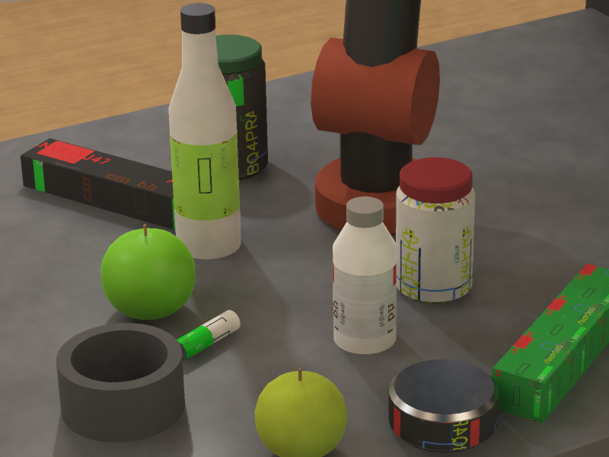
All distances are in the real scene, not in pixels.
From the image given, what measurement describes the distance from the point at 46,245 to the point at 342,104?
305 millimetres

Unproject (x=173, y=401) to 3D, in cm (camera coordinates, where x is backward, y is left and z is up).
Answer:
(-138.7, 10.2, -13.5)

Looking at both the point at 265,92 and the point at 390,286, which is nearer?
the point at 390,286

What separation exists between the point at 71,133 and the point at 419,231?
504mm

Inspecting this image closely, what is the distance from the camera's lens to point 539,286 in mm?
1575

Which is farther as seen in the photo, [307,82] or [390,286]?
[307,82]

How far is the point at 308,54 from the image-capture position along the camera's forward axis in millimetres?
4126

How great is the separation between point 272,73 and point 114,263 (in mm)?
2562

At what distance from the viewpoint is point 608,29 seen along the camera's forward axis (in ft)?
6.887

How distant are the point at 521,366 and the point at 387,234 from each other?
0.157 metres

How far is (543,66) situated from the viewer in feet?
6.578

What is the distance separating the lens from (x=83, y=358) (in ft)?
4.662

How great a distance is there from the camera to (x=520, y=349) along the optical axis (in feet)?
4.626

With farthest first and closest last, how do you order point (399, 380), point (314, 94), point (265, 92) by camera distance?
1. point (265, 92)
2. point (314, 94)
3. point (399, 380)

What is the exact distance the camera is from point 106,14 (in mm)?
4367

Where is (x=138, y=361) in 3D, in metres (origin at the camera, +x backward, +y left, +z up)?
(-1.441, 0.134, -0.107)

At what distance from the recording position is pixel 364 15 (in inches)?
63.05
